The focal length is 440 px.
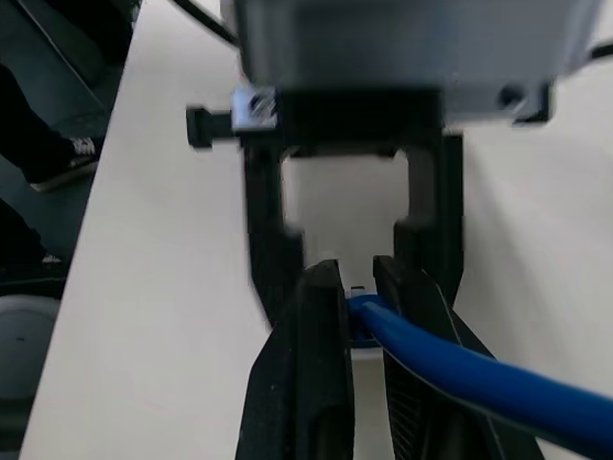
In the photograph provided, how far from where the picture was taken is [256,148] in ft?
0.38

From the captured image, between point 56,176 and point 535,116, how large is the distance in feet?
3.73

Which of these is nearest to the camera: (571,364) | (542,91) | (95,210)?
(542,91)

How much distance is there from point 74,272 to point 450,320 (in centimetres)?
16.5

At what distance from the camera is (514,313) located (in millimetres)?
162

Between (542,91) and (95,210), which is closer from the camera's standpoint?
(542,91)

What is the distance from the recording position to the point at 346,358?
2.49 inches

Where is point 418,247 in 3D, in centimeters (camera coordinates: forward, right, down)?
(11.7, 3.0, 0.5)

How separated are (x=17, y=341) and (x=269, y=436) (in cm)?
29.7

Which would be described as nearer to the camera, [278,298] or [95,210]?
[278,298]

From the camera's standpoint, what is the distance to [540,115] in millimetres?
110

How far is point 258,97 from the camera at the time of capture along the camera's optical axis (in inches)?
4.43

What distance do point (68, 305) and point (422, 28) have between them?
0.552 feet

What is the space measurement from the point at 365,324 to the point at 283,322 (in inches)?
0.60

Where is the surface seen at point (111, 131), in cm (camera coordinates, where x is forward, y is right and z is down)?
(22.1, -9.9, -5.0)

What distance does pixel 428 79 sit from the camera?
76 millimetres

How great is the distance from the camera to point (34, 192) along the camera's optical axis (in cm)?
106.5

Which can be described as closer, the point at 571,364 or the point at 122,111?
the point at 571,364

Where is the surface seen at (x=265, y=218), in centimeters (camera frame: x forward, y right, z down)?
(11.9, -1.1, -0.3)

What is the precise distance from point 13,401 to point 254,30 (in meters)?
0.30

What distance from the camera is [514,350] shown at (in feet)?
0.51

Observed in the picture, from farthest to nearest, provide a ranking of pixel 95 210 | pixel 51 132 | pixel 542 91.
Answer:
1. pixel 51 132
2. pixel 95 210
3. pixel 542 91

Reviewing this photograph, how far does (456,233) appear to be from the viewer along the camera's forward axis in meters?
0.12
